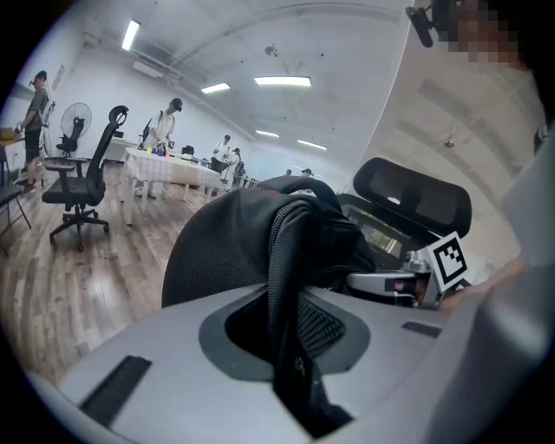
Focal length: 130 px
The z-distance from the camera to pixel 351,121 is 3.21 m.
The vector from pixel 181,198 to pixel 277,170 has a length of 4.67 m.
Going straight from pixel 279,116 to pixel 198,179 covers 5.05 m.
